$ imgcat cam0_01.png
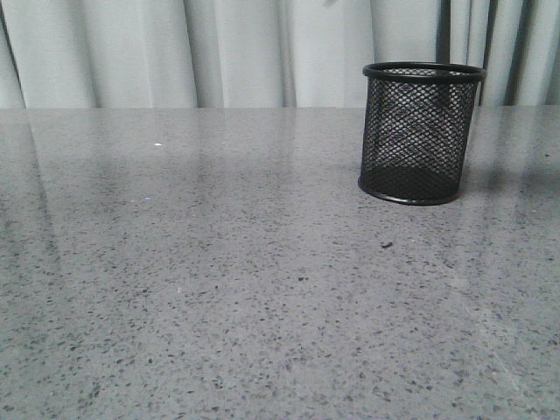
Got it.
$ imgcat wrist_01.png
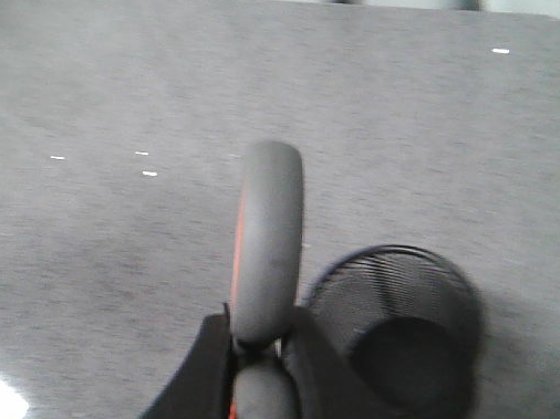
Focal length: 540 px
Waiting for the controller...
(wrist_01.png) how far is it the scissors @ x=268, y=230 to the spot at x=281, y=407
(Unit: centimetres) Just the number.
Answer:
2.8
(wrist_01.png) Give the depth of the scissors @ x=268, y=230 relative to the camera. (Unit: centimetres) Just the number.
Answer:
8.3
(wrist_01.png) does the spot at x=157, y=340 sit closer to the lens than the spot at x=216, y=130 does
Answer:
yes
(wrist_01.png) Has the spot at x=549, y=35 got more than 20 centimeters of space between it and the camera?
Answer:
yes
